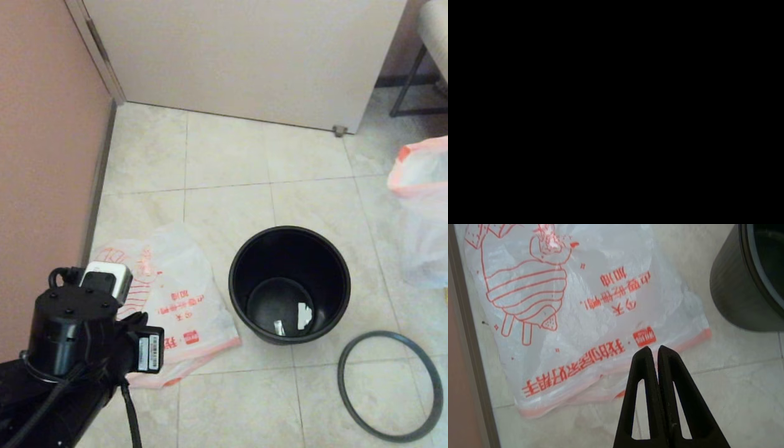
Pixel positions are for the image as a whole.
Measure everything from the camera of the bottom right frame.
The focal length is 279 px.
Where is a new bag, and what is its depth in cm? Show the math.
Position in the image: (570, 309)
Edge pixels: (486, 323), (664, 256)
Apparent size = sqrt((664 - 486)^2 + (323 - 256)^2) = 190 px
True size ≈ 33.5 cm
Depth = focal length * true size / apparent size = 279 * 33.5 / 190 = 49.2 cm
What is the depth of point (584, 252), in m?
0.496
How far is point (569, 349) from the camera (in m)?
0.522
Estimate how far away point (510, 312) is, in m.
0.467
